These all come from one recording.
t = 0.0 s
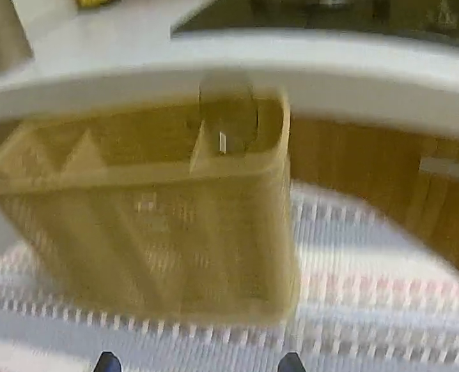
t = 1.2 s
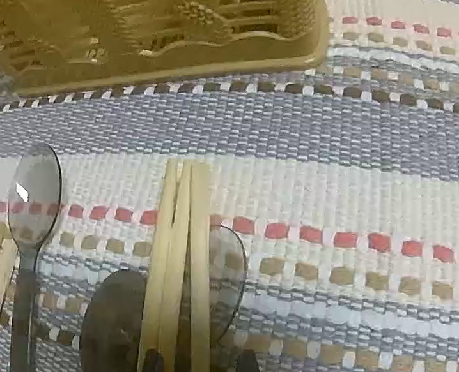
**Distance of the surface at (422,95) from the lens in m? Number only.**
0.162

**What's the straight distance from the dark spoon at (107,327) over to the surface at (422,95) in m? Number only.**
0.168

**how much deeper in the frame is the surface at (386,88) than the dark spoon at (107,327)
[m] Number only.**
0.027

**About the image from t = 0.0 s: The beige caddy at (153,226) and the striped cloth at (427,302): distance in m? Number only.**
0.201

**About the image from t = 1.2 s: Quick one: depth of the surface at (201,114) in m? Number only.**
0.178

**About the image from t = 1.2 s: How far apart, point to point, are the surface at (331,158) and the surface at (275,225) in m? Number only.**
0.036

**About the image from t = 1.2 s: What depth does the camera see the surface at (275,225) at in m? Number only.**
0.146

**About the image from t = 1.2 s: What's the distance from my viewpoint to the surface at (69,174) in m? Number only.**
0.180

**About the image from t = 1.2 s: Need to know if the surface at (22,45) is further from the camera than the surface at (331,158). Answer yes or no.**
yes

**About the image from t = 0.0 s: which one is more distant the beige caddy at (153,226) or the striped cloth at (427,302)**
striped cloth

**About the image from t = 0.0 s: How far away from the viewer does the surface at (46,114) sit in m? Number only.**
0.455

